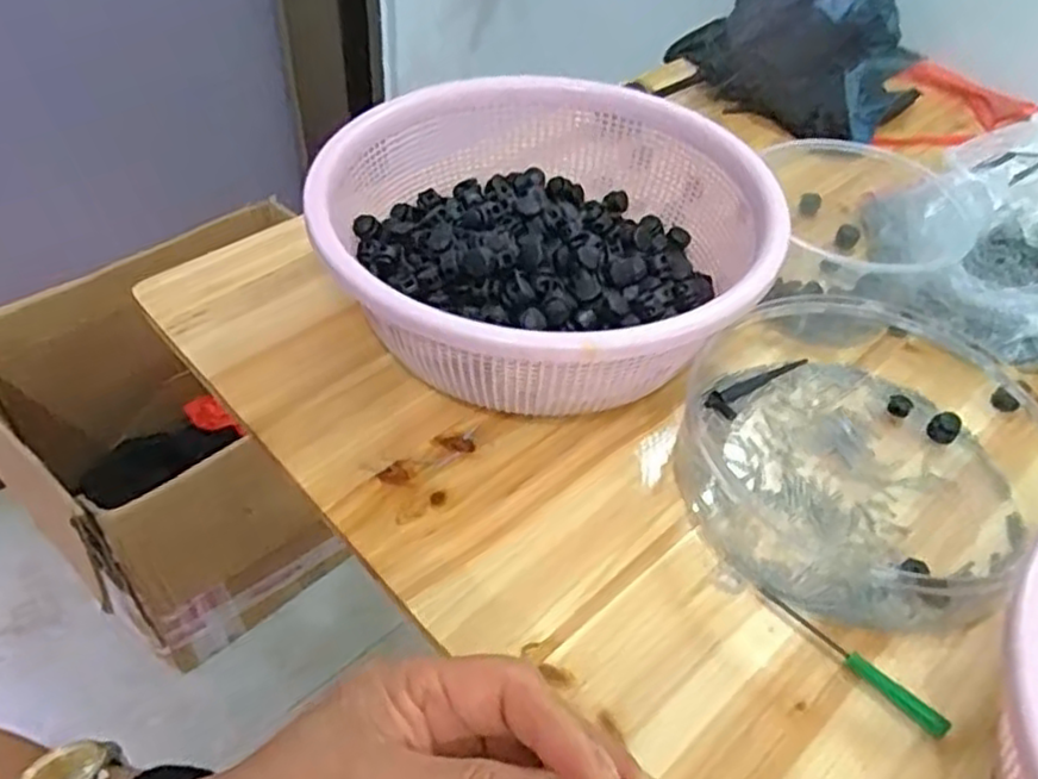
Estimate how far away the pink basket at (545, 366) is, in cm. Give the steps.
Opposite edges: (307, 232), (789, 232)
True size across the line of sight ≈ 30.9 cm
Size in pixels = 789 − 307 = 482 px
Focal length ≈ 810 px
Distance from the camera = focal length × true size / size in pixels = 810 × 30.9 / 482 = 51.9 cm
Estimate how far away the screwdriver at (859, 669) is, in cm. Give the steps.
Opposite edges: (760, 591), (947, 733)
True size across the line of sight ≈ 11.2 cm
Size in pixels = √((947 − 760)² + (733 − 591)²) = 235 px
Distance from the camera = focal length × true size / size in pixels = 810 × 11.2 / 235 = 38.6 cm
